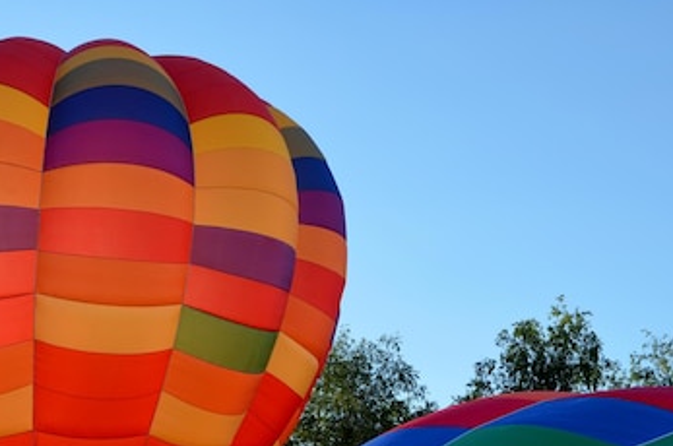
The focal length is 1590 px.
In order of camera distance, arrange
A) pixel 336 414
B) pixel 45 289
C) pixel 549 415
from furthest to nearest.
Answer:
1. pixel 336 414
2. pixel 45 289
3. pixel 549 415

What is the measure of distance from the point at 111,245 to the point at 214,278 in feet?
3.22

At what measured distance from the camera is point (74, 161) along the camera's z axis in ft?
44.3

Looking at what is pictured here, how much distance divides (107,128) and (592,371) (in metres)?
15.4

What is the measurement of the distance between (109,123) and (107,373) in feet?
7.11

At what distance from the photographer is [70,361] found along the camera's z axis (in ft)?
43.3

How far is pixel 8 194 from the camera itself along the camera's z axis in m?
13.3

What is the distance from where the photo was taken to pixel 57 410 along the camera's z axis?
43.6ft

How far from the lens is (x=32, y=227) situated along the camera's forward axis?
43.6 ft

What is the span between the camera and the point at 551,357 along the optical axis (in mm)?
27375

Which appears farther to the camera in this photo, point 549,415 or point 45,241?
point 45,241

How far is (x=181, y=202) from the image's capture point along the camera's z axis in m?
13.7

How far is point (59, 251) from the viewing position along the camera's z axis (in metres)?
13.3

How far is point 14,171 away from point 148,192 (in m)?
1.13

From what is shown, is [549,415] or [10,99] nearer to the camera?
[549,415]

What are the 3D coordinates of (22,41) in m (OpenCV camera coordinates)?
(-2.94, -1.70, 14.98)

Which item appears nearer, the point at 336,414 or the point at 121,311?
the point at 121,311

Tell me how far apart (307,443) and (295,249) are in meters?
14.1

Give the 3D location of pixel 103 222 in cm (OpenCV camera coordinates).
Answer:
(-194, -1, 1329)

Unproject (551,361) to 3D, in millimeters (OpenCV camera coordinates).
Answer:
(3698, 2382, 27328)

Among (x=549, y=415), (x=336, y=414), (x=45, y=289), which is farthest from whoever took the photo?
(x=336, y=414)

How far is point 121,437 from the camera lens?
529 inches

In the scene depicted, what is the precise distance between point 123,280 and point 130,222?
0.50 meters
